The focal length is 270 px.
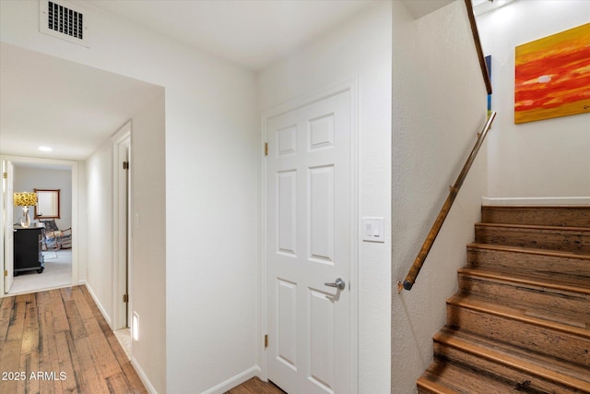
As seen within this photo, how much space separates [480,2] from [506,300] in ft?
10.5

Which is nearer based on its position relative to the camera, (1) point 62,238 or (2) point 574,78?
(2) point 574,78

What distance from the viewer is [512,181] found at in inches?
121

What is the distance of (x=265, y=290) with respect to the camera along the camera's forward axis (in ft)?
7.13

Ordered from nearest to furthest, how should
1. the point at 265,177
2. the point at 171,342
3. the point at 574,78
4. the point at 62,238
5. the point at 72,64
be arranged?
the point at 72,64 → the point at 171,342 → the point at 265,177 → the point at 574,78 → the point at 62,238

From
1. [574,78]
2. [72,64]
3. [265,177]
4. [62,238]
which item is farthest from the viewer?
[62,238]

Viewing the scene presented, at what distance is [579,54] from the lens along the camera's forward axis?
2656mm

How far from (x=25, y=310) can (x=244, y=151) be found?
3.86 m

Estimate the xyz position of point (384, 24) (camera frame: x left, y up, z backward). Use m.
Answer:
(-0.48, 0.91, -1.43)

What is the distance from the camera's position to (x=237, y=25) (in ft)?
5.51

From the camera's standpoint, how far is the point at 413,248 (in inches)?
62.2

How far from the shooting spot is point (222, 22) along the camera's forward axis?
5.41ft

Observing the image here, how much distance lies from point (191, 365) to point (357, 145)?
1821 millimetres

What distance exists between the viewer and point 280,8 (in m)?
1.54

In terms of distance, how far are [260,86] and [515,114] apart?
2850 mm

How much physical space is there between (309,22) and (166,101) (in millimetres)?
1035

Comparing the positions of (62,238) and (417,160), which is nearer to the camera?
(417,160)

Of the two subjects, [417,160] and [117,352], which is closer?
[417,160]

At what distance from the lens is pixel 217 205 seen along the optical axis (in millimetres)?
2012

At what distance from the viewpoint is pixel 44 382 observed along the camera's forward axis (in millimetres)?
2131

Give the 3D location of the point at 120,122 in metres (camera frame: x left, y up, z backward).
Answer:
(1.65, 0.70, -2.55)

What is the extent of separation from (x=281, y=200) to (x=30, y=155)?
4.51 metres

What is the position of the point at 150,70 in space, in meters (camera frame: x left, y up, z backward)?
(0.92, 0.80, -1.73)
